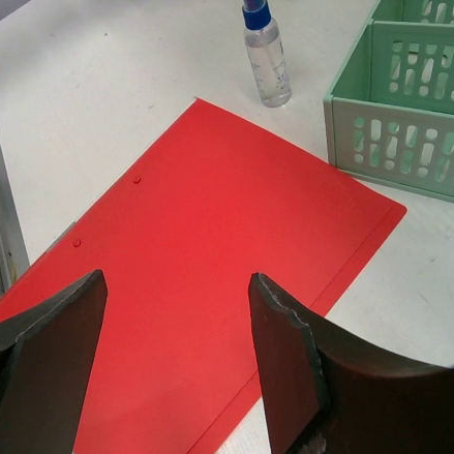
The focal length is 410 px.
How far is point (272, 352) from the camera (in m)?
0.111
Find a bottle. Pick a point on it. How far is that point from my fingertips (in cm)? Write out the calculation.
Where the fingertips would meet: pixel (176, 282), depth: about 14.9 cm
Bottle: pixel (261, 34), depth: about 35.2 cm
Forward = object depth - fingertip depth = 35.2 - 14.9 = 20.3 cm
Right of the fingertips: about 6.5 cm
Down from the fingertips: about -19.4 cm
Straight-line distance = sqrt(forward^2 + right^2 + down^2) = sqrt(20.3^2 + 6.5^2 + (-19.4)^2) = 28.8 cm
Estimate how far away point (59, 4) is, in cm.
69.7
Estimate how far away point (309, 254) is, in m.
0.328
